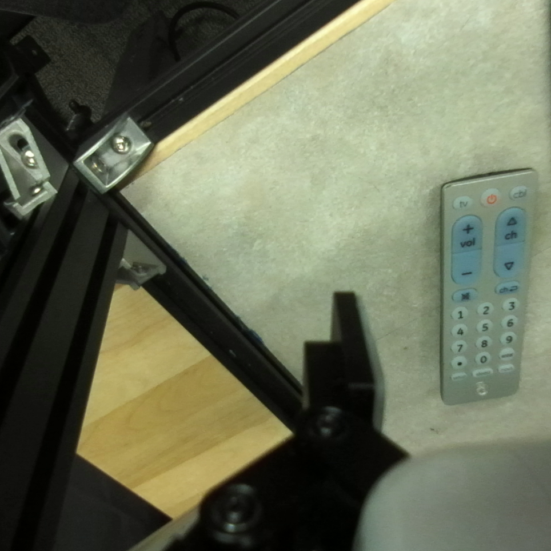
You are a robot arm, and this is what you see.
Query: Give the depth of the remote control relative to the camera.
Result: 30.8 cm
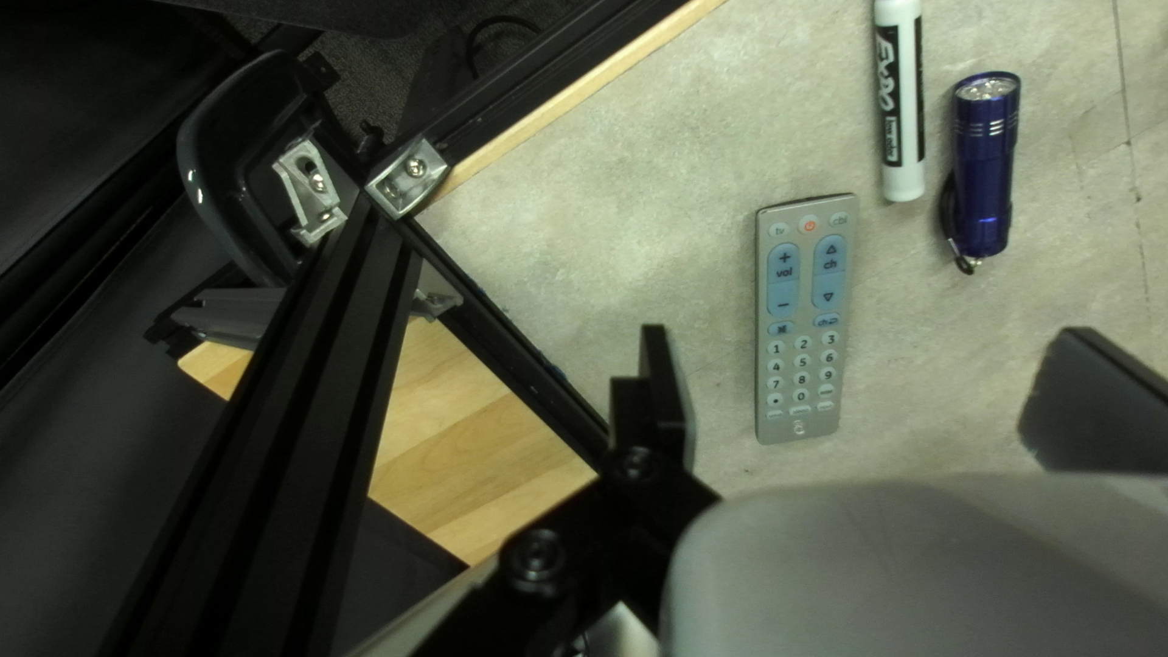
Query: Give the depth of the remote control relative to the camera.
Result: 30.8 cm
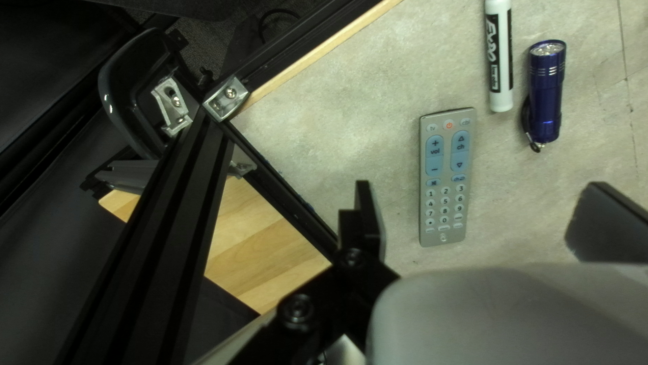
Query: Give the depth of the blue flashlight relative to the camera.
Result: 30.6 cm
